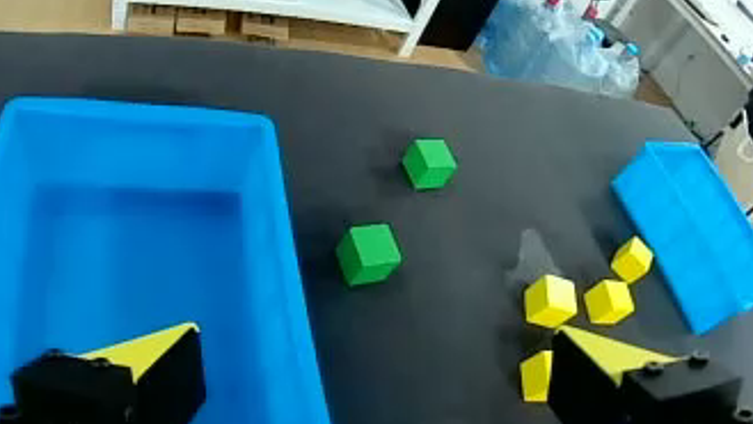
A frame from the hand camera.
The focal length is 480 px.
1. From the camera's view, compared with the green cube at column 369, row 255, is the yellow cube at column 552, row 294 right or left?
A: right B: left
A
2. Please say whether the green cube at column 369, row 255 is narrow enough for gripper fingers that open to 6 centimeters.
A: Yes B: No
A
